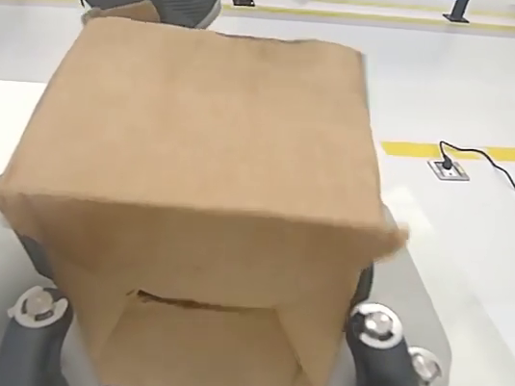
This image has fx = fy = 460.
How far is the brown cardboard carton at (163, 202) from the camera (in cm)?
8.8
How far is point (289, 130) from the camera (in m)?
0.10
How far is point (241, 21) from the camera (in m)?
2.83
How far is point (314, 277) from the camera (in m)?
0.09
